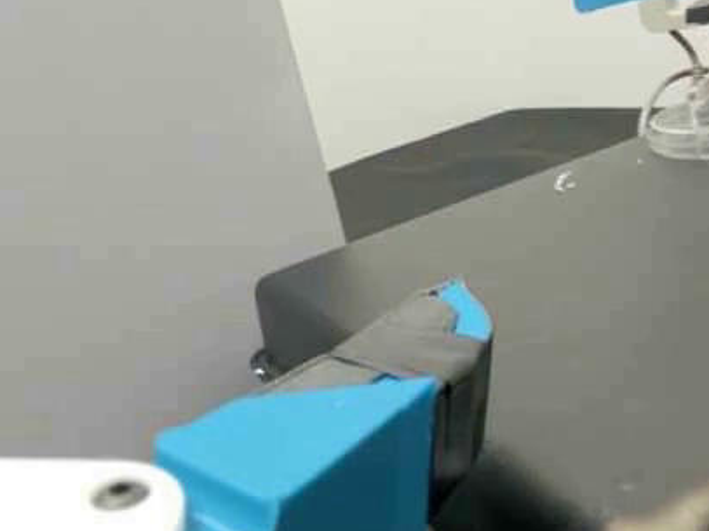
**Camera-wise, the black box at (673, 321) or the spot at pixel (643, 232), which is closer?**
The black box at (673, 321).

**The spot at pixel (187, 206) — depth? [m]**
0.353m.

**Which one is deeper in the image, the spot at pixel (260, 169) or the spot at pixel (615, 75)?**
The spot at pixel (615, 75).

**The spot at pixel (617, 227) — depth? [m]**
0.303m.

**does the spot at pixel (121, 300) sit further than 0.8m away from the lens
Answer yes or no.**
No.

